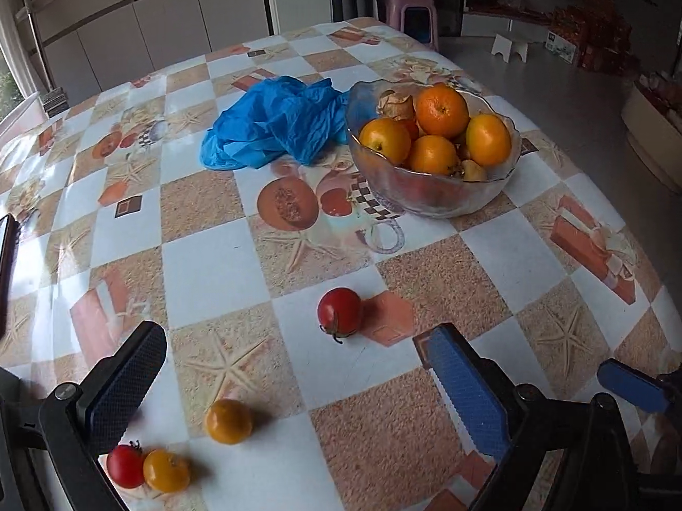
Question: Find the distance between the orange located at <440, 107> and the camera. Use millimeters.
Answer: 188 millimeters.

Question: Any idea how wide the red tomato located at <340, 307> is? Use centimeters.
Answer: 2.3 centimeters.

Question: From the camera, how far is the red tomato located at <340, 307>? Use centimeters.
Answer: 15.0 centimeters.

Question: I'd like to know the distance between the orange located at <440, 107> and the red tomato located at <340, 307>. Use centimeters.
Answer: 14.8 centimeters.

